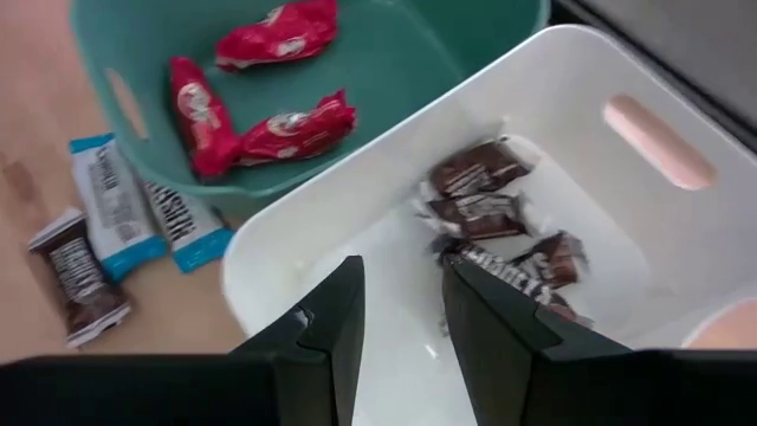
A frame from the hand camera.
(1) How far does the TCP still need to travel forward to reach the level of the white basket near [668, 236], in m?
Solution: approx. 0.079 m
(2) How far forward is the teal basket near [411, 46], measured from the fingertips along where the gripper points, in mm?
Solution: approx. 193 mm
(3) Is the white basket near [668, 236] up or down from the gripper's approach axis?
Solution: down
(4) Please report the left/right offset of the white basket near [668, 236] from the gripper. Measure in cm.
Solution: right 13.5 cm
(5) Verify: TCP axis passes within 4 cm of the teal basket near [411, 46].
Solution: no
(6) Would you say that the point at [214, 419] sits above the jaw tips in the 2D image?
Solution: no
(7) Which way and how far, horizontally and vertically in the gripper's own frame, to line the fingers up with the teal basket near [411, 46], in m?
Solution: right 0.012 m and up 0.068 m
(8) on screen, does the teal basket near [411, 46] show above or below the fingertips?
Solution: above
